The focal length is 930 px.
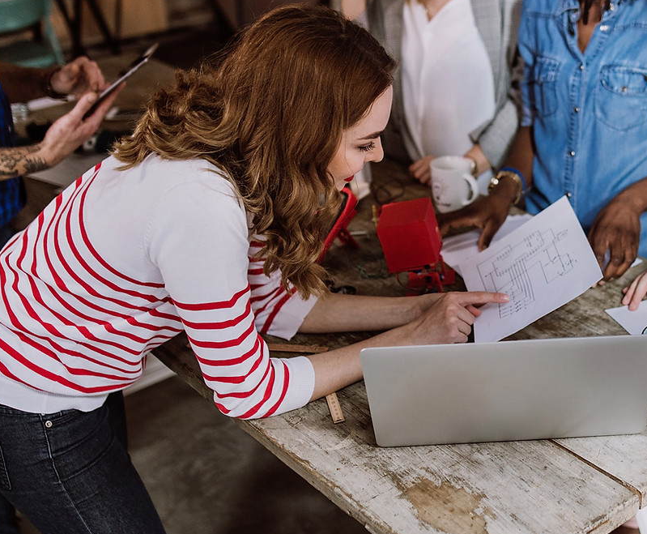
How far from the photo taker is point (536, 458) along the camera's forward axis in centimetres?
121

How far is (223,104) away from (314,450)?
472 mm

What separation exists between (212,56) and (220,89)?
136mm

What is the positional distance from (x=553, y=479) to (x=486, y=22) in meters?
1.23

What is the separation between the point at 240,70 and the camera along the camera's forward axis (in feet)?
3.89

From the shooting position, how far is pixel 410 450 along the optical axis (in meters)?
1.25

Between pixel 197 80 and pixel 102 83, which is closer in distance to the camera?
pixel 197 80

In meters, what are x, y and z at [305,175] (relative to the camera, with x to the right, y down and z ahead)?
(-0.02, -0.12, 1.22)

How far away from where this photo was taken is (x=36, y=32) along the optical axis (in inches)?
216

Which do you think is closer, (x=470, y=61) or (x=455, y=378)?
(x=455, y=378)

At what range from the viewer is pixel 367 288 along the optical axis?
164cm

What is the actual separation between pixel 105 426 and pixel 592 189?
1039 mm

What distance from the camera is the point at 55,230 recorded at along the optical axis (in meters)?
1.24

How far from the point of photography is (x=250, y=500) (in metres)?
2.49

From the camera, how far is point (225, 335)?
118 cm

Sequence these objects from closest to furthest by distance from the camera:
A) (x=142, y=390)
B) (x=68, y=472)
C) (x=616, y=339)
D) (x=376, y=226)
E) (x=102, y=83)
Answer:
(x=616, y=339) → (x=68, y=472) → (x=376, y=226) → (x=102, y=83) → (x=142, y=390)

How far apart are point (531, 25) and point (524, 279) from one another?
0.70 metres

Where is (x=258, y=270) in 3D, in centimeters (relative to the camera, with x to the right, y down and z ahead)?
(-10, 0, 142)

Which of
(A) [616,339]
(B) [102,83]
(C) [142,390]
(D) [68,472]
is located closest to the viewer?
(A) [616,339]

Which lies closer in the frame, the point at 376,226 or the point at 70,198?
the point at 70,198

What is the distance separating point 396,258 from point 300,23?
0.53m

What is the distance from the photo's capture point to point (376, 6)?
2.24 meters

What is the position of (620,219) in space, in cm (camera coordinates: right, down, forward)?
(52, -8, 163)
